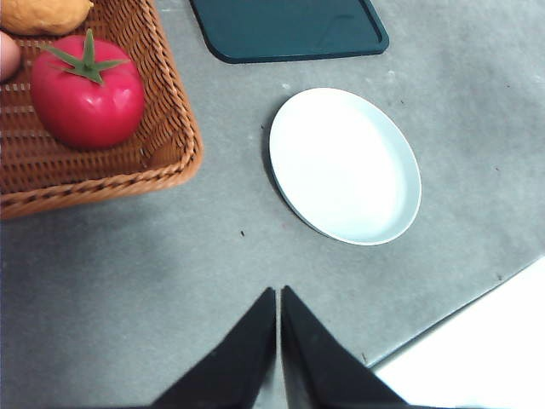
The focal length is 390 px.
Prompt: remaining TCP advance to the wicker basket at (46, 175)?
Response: 7.4 inches

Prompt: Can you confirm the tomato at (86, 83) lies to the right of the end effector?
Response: No

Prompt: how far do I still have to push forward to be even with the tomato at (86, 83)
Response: 6.7 inches

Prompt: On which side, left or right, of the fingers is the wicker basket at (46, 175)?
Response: Left

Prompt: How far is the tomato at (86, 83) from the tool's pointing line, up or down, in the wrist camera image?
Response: Up by 2.2 inches

